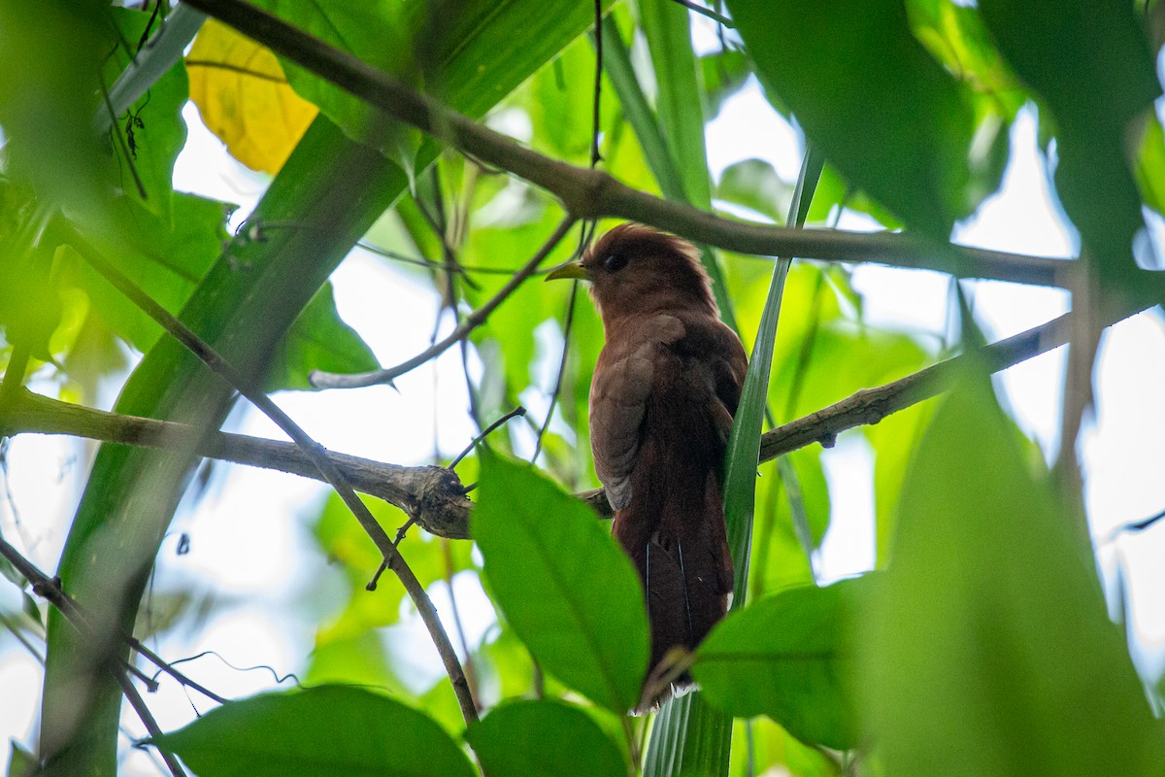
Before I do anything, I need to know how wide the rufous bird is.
approx. 0.069 metres
